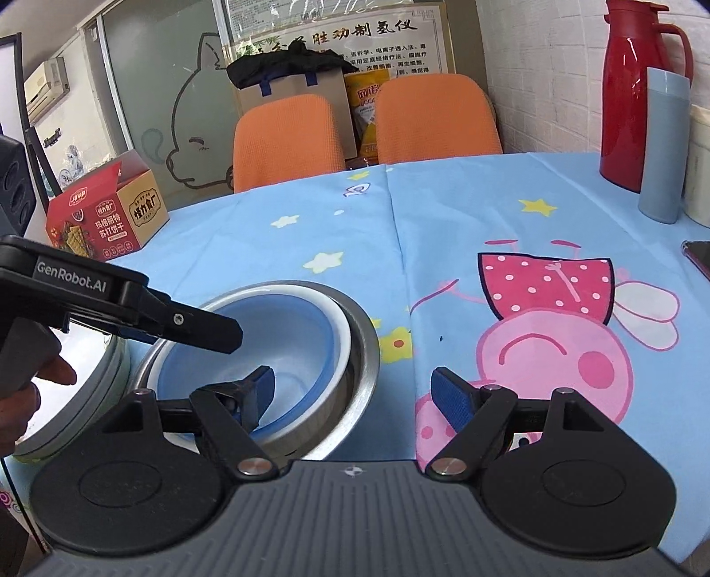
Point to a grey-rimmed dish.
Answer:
(71, 413)

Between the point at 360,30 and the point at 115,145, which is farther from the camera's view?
the point at 115,145

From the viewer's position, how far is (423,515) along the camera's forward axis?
43 mm

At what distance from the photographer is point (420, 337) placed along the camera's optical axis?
0.669 feet

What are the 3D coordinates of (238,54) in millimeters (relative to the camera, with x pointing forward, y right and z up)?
(1122, -511, 1031)

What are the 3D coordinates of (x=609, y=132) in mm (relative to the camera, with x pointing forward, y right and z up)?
(342, 377, 233)

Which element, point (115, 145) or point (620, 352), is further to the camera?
point (115, 145)

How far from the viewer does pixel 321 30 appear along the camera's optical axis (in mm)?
1060

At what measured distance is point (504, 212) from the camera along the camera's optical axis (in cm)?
33.2

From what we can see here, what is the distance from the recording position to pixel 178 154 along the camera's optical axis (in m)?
1.439

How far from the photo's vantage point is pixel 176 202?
1598 mm

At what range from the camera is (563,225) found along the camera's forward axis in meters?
0.292

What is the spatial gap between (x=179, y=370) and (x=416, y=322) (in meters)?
0.147

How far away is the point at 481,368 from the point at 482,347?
0.054 ft

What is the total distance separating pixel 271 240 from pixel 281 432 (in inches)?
11.87

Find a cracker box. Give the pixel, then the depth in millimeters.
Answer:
(107,213), 422 millimeters

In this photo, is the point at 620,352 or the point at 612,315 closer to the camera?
the point at 620,352

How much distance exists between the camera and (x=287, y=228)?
397 mm

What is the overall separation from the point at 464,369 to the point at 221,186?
165.6 centimetres
